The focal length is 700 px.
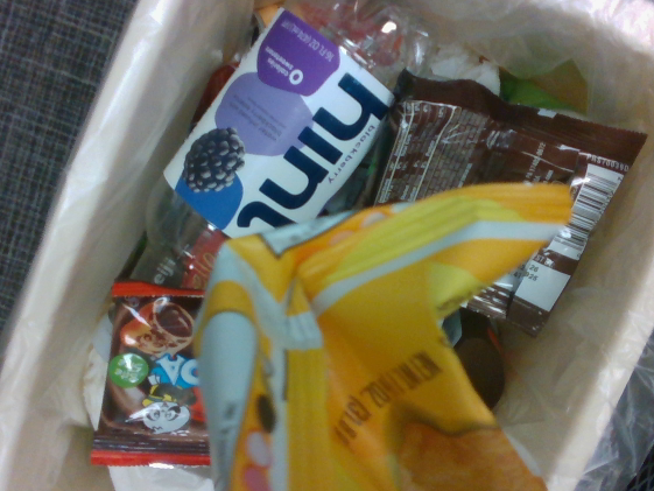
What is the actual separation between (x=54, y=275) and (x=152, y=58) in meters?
0.073

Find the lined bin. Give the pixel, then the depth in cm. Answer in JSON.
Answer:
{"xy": [39, 288], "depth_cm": 22.0}

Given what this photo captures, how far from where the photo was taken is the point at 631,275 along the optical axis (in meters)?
0.247

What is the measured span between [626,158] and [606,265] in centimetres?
4.0

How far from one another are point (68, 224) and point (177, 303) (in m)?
0.045

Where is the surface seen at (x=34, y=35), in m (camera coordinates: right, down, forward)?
(-0.180, -0.129, 0.434)

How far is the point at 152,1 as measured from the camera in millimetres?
211

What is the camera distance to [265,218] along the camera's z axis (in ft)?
0.803

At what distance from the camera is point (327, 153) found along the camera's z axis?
250mm

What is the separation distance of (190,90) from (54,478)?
16.3 centimetres

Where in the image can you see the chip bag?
(375, 346)

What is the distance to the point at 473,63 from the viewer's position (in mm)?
275

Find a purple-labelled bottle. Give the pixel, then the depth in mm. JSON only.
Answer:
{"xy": [283, 135], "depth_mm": 243}

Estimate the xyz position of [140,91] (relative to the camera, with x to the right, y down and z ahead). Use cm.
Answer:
(-5.6, -4.7, 21.3)

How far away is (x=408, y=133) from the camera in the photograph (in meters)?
0.257

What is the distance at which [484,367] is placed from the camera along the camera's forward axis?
0.988 feet

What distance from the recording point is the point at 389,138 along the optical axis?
10.19 inches
